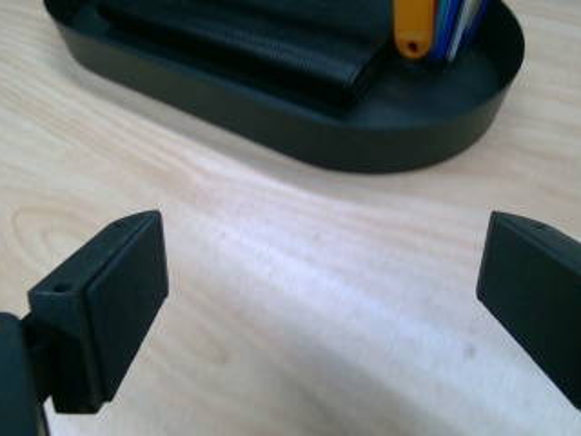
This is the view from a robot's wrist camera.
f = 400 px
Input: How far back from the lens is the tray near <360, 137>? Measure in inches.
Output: 6.5 inches
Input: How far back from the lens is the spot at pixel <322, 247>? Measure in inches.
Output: 6.5 inches
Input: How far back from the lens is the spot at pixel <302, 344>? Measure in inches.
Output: 5.6 inches
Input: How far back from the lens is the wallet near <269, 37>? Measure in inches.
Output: 8.5 inches
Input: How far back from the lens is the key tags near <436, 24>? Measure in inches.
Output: 8.1 inches
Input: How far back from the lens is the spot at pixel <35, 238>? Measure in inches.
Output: 6.8 inches
